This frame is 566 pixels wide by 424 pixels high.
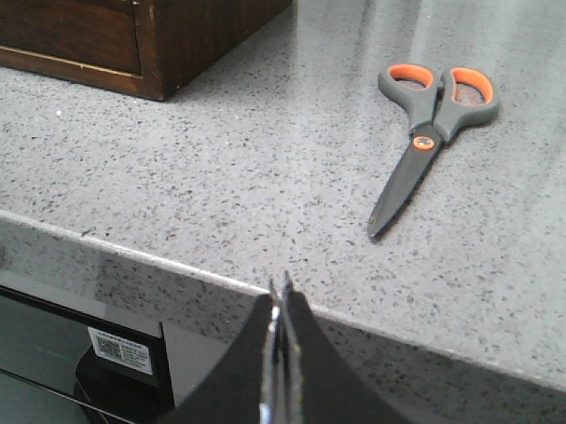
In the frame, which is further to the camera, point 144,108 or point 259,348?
point 144,108

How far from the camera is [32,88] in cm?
29.0

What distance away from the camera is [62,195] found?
212 mm

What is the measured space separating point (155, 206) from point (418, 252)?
0.12 meters

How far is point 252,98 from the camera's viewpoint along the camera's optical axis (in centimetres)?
30.0

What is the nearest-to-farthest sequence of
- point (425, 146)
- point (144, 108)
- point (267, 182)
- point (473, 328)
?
point (473, 328), point (267, 182), point (425, 146), point (144, 108)

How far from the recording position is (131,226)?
198 mm

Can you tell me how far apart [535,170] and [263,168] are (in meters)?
0.15

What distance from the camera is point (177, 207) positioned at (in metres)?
0.21

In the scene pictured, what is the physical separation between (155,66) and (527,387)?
0.24 meters

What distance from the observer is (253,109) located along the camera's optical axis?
289 millimetres

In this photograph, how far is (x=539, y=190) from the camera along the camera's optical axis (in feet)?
0.79

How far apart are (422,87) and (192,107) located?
0.541 ft

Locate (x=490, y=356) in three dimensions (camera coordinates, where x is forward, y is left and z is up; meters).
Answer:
(0.160, -0.072, -0.050)

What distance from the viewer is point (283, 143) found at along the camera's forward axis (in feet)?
0.85

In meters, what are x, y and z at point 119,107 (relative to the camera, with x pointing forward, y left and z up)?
(0.278, 0.099, 0.064)

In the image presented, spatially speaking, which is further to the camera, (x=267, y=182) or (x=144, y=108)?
(x=144, y=108)

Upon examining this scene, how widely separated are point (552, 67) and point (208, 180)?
317mm

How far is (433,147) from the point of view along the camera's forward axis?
0.25 meters

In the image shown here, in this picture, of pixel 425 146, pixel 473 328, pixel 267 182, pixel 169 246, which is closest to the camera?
pixel 473 328

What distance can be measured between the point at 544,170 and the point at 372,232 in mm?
122

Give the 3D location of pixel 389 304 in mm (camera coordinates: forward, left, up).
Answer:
(175, -40, -35)

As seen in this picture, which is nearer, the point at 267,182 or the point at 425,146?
the point at 267,182
